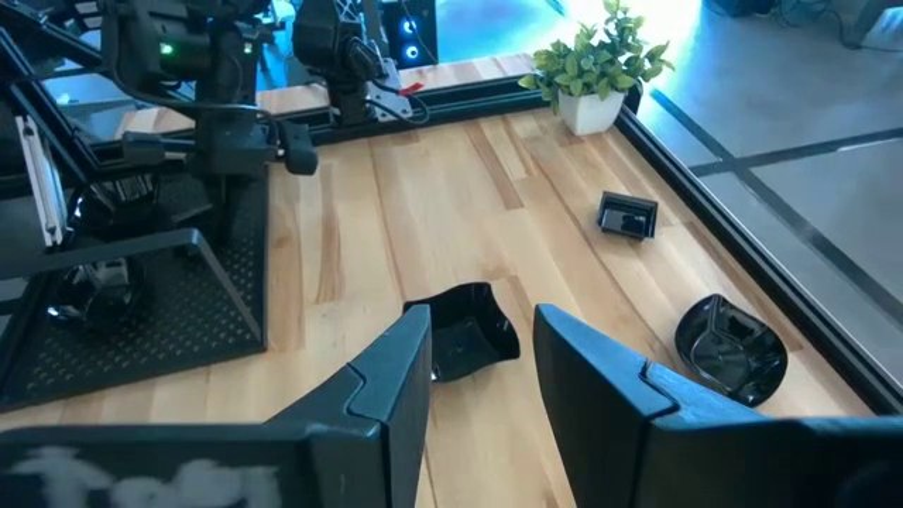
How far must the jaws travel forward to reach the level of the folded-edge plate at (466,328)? approximately 28.4 cm
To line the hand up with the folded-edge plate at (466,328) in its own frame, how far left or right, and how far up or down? right 0.5 cm / down 16.4 cm
